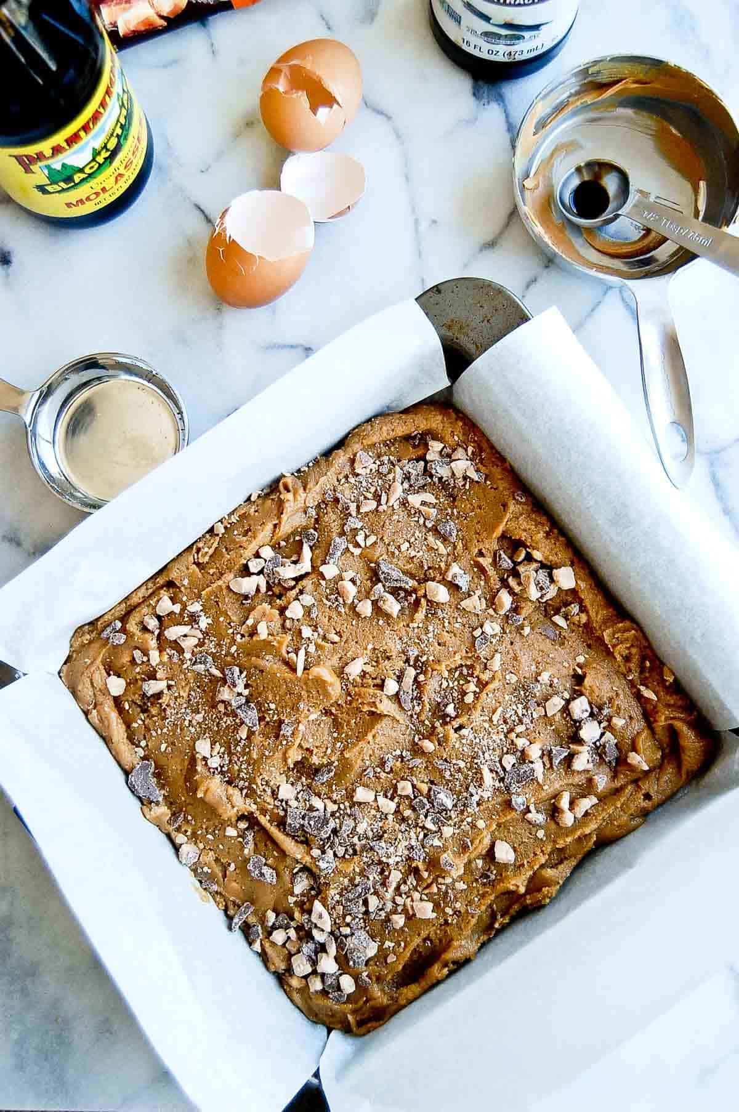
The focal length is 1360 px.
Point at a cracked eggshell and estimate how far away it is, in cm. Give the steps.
Pixel: (258, 248)
Edge pixels: (225, 302), (290, 196)
Apparent span = √((290 − 225)² + (302 − 196)²) = 124 px
Physical span ≈ 5.2 cm
Distance = focal length × physical span / apparent span = 1360 × 5.2 / 124 = 57.0 cm
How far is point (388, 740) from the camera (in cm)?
52.9
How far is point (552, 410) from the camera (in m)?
0.53
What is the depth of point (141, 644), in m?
0.54
